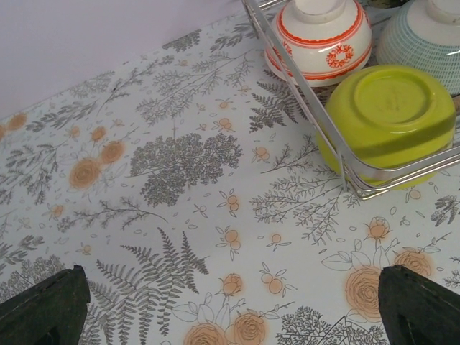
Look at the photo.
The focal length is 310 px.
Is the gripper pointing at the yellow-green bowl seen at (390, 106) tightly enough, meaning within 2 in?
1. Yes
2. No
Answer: 2.
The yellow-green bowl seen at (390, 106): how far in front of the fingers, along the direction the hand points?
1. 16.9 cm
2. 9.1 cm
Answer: 1.
